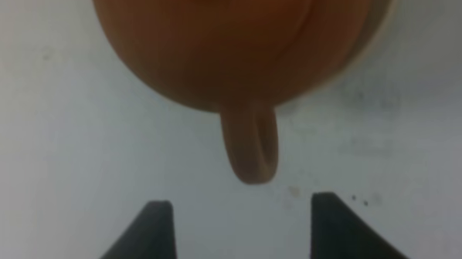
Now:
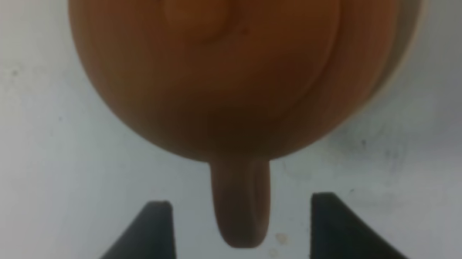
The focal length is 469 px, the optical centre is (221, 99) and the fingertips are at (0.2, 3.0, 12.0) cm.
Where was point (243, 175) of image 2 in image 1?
[249, 119]
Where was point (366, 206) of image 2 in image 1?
[366, 154]
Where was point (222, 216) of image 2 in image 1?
[233, 155]
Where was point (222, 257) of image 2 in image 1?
[238, 201]
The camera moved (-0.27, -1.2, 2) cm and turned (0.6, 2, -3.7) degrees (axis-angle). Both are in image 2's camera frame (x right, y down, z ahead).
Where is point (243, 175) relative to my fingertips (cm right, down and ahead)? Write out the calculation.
Same point in image 1: (249, 119)
Lens distortion: small
Without the rotation = (249, 119) rotated by (-0.6, -2, 3.7) degrees = (231, 125)
Shift in y = 125 - 175 = -50 px
Pixels from centre = 125 - 99 = 26 px
Depth = (focal length * move down - pixels from centre * move ahead) / shift = (469 * (-1.2) - 26 * 2) / (-50) = (-562.8 - 52) / (-50) = -614.8 / (-50) = 12.3 cm
Right of the camera = (x - centre x) * depth / focal length = (243 - 221) * 12.3 / 469 = 0.6 cm
Down from the camera = (y - centre y) * depth / focal length = (175 - 99) * 12.3 / 469 = 2.0 cm
Offset = (right, down, depth) - fingertips = (0.6, 2.0, 12.3) - (0.2, 3.0, 12.0) = (0.4, -1.0, 0.3) cm
Would closing now pinch that exact spot? maybe
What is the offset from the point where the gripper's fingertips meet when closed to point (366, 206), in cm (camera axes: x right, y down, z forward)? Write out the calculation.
Same point in image 1: (366, 154)
Lens distortion: small
Without the rotation = (366, 154) rotated by (-0.6, -2, 3.7) degrees = (344, 167)
Shift in y = 167 - 206 = -39 px
Pixels from centre = 167 - 99 = 68 px
Depth = (focal length * move down - pixels from centre * move ahead) / shift = (469 * (-1.2) - 68 * 2) / (-39) = (-562.8 - 136) / (-39) = -698.8 / (-39) = 17.9 cm
Right of the camera = (x - centre x) * depth / focal length = (366 - 221) * 17.9 / 469 = 5.5 cm
Down from the camera = (y - centre y) * depth / focal length = (206 - 99) * 17.9 / 469 = 4.1 cm
Offset = (right, down, depth) - fingertips = (5.5, 4.1, 17.9) - (0.2, 3.0, 12.0) = (5.3, 1.1, 5.9) cm
Would closing now pinch that exact spot? no
